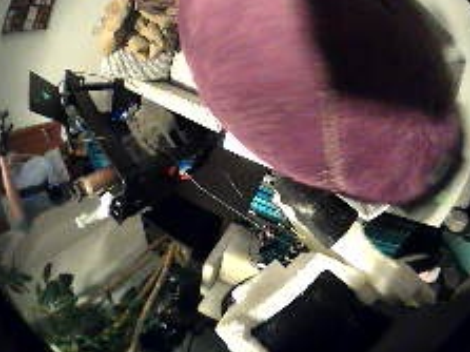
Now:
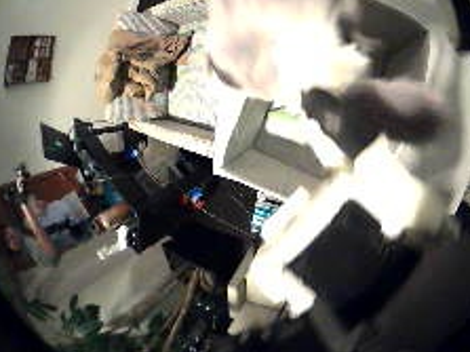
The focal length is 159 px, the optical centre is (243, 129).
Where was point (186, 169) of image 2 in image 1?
[179, 138]
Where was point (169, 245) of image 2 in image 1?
[148, 215]
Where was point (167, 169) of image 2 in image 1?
[158, 136]
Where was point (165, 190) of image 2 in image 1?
[153, 159]
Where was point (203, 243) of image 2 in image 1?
[183, 216]
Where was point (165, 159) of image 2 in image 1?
[158, 124]
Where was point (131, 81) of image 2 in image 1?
[137, 34]
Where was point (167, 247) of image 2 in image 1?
[146, 217]
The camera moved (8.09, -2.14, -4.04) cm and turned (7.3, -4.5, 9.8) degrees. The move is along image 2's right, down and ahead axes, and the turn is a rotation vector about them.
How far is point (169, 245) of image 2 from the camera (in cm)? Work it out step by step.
Same point in image 1: (148, 215)
Lens distortion: too large to triangulate
Depth by eye ≈ 114.2 cm
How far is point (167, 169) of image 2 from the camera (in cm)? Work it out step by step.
Same point in image 1: (158, 136)
Lens distortion: too large to triangulate
Depth by eye ≈ 112.5 cm
